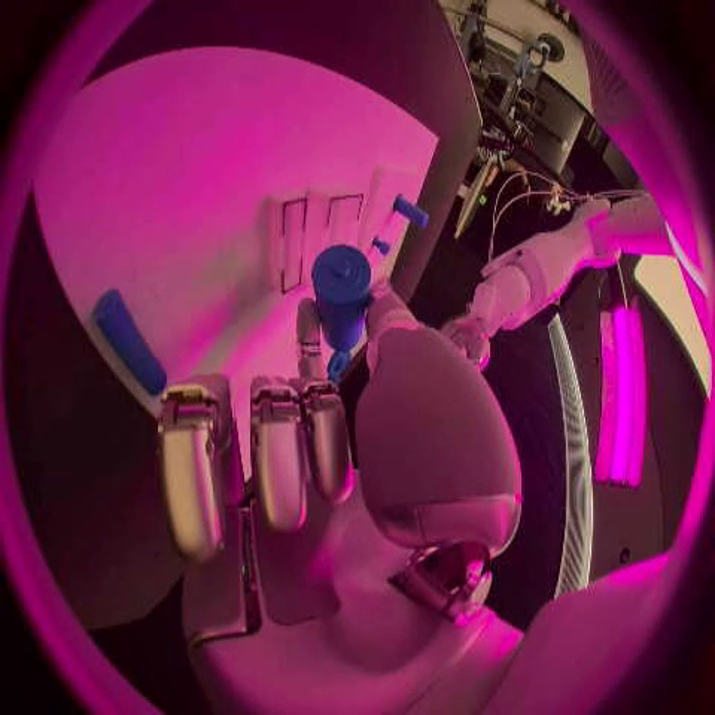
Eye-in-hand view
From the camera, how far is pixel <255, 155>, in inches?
Approximately 3.0 inches.
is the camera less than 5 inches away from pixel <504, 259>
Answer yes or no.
No.
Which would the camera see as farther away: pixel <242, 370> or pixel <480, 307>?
Pixel <480, 307>.
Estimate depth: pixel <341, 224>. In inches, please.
Approximately 5.7 inches.
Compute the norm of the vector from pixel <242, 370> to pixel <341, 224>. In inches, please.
Approximately 5.0 inches.
